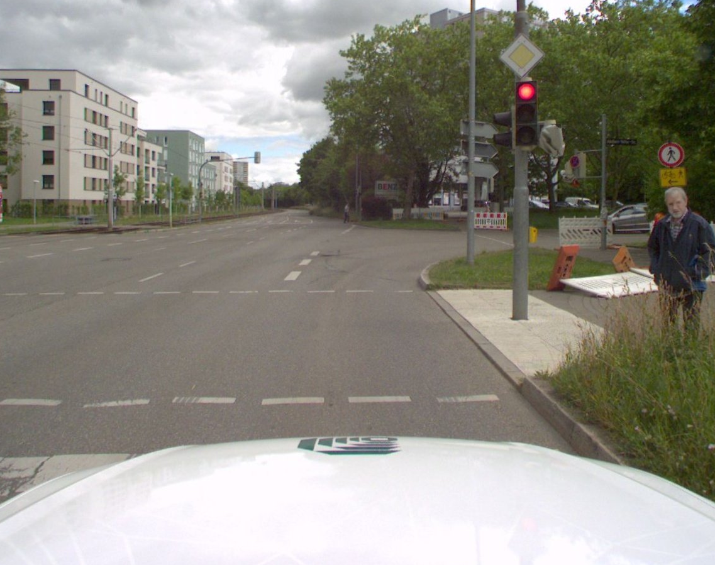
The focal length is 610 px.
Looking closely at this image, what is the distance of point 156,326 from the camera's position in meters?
8.00

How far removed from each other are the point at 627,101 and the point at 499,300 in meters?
26.6

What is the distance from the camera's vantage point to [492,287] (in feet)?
36.5

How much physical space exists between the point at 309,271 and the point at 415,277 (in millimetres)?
2518

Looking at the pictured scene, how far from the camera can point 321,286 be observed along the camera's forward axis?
11.6m

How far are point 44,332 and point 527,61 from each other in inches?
277

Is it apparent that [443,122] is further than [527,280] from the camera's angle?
Yes

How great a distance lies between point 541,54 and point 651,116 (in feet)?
35.7

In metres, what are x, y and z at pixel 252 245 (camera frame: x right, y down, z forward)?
(-4.10, -1.42, 23.28)

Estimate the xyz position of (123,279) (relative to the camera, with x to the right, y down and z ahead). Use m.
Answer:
(-5.08, -0.08, 13.06)

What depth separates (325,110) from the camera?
44258 millimetres

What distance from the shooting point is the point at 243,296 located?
10.4m

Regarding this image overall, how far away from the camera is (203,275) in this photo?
13566mm

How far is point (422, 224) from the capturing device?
139 ft

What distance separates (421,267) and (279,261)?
3.95 metres

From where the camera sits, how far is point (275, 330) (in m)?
7.78

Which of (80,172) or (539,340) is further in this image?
(80,172)

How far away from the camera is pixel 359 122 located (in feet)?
138

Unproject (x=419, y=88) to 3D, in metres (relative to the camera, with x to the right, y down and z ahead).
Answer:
(4.04, -12.76, 39.53)

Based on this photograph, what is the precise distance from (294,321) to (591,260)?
34.7 ft

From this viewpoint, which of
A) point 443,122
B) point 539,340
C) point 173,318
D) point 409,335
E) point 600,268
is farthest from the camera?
point 443,122

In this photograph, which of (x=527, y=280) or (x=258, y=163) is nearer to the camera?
(x=527, y=280)

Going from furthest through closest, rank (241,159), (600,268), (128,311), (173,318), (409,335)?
(241,159)
(600,268)
(128,311)
(173,318)
(409,335)
